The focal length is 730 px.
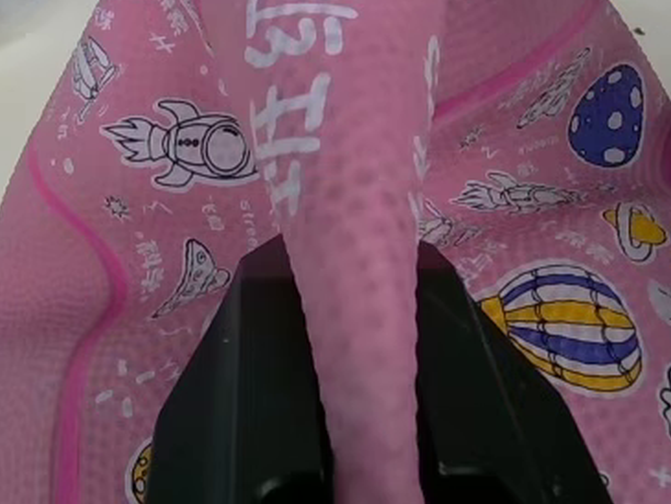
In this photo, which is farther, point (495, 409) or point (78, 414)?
point (78, 414)

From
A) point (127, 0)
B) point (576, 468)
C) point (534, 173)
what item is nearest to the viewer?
point (576, 468)

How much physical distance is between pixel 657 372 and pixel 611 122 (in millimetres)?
50

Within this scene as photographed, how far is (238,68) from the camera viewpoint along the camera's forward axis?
7.2cm

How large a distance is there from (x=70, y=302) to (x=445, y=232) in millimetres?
69

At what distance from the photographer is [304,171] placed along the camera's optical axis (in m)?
0.064

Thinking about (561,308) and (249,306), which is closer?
(249,306)

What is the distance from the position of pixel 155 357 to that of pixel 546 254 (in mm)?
69

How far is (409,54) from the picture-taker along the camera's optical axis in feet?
0.227

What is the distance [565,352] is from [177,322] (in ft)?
0.214

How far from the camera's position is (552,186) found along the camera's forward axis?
0.137 metres

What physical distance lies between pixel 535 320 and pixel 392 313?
5.8cm

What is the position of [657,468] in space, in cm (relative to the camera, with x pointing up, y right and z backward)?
(-2.9, 4.3, -10.4)

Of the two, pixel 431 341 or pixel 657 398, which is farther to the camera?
pixel 657 398

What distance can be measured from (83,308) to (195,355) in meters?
0.072

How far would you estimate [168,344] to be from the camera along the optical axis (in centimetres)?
12.7

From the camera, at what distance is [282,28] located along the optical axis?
6.8cm

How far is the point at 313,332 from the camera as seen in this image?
6.3 cm

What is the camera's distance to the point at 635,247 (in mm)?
129

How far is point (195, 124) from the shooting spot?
0.115 m

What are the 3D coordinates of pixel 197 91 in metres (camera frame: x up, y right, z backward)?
(0.025, -0.022, -0.111)

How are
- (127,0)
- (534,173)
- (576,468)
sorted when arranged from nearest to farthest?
(576,468), (127,0), (534,173)

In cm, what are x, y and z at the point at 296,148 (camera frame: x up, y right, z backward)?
(0.9, -0.4, -6.5)
